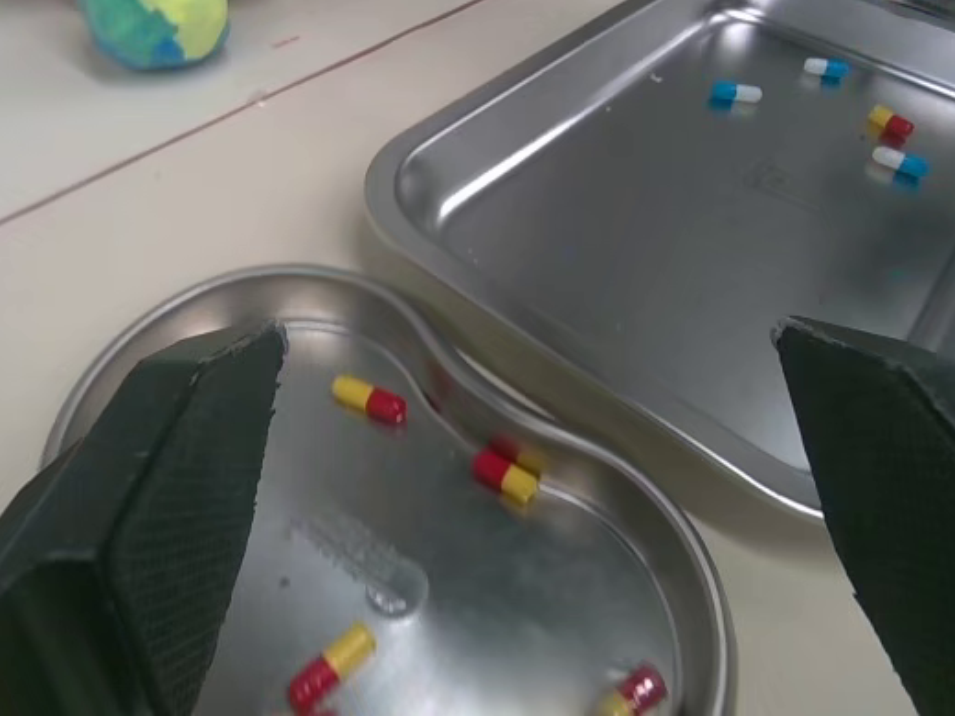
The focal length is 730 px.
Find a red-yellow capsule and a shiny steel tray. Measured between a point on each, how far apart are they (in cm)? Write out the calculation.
Red-yellow capsule: at (353, 393), depth ~ 21.1 cm
Shiny steel tray: at (500, 610), depth ~ 17.4 cm
Difference in the image plane ~ 6.2 cm
Depth difference = 21.1 - 17.4 = 3.7 cm
Distance = sqrt(difference in the image plane**2 + depth difference**2) = sqrt(6.2**2 + 3.7**2) = 7.2 cm
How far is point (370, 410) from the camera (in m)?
0.209
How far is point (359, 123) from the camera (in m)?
0.310
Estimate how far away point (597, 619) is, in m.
0.171
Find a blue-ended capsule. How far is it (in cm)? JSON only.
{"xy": [726, 92], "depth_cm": 33.8}
